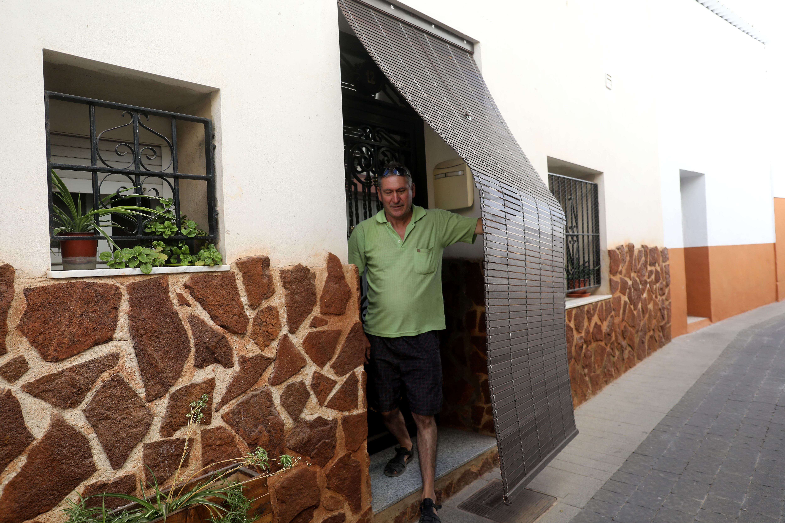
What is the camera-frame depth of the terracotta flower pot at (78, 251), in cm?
190.3
